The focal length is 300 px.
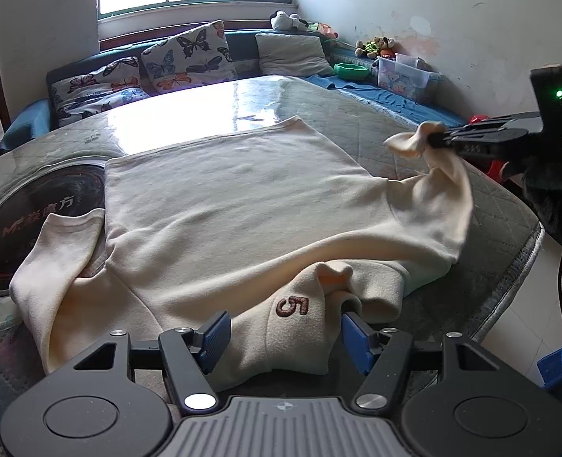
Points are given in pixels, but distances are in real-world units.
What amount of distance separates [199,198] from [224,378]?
174 millimetres

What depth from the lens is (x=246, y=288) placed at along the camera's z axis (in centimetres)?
19.1

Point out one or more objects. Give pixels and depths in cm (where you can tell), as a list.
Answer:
- quilted table cover (364, 126): 44.6 cm
- plastic box (403, 74): 164.9 cm
- round dark cooktop (27, 213)
- cream sweatshirt (236, 204): 26.5 cm

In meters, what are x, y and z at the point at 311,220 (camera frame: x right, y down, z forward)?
(0.026, -0.007, 0.254)

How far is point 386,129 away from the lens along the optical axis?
0.444 m

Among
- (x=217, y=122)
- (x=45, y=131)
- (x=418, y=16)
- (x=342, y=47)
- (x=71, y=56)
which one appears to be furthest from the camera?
(x=342, y=47)

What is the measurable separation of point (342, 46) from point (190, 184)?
2.447 meters

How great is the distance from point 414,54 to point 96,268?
7.599 ft

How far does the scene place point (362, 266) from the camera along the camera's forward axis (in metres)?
0.195

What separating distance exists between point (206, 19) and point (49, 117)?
1693 mm

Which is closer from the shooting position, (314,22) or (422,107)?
(422,107)

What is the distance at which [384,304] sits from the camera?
0.173m

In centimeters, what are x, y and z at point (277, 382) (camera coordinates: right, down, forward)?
(-0.2, 8.6, 15.0)

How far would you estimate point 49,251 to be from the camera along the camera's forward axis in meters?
0.206

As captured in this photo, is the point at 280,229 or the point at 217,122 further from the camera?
the point at 217,122

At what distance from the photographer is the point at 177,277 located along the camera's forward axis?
19.6cm

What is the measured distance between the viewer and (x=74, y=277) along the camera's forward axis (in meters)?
0.178

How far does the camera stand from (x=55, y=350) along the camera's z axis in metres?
0.137
